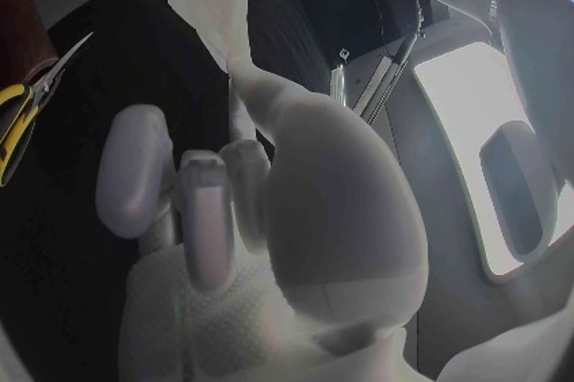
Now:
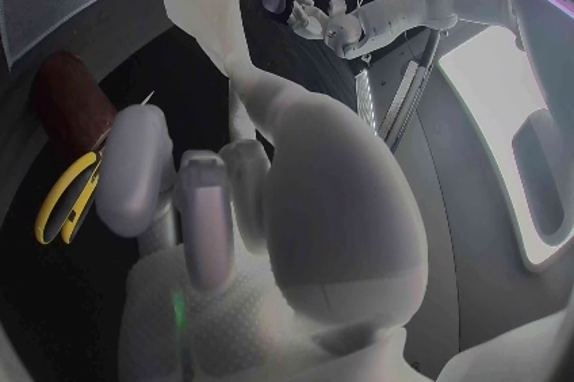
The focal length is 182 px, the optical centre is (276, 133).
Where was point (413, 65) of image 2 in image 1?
[387, 61]
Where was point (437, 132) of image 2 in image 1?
[407, 135]
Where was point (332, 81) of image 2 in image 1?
[306, 71]
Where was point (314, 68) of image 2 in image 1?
[289, 55]
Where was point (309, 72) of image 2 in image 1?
[283, 58]
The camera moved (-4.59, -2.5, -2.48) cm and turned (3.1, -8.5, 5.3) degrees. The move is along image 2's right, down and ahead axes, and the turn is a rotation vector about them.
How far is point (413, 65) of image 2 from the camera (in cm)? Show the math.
Same point in image 1: (387, 61)
Lens distortion: too large to triangulate
Estimated depth ≈ 63.5 cm
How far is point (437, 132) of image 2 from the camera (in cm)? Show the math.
Same point in image 1: (407, 135)
Lens distortion: too large to triangulate
Estimated depth ≈ 126.5 cm
